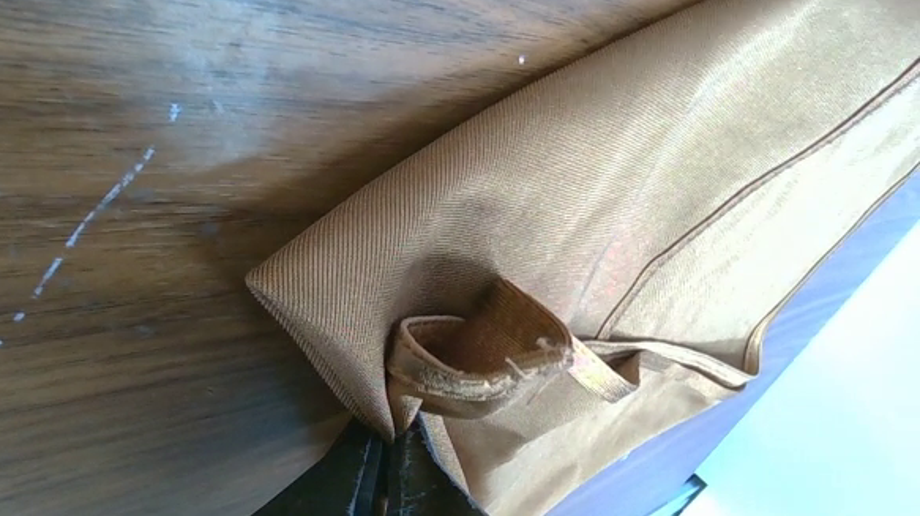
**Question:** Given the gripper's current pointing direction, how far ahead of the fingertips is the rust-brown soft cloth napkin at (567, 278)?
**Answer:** 3.7cm

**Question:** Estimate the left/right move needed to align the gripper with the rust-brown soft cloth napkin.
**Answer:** 4.7cm to the right

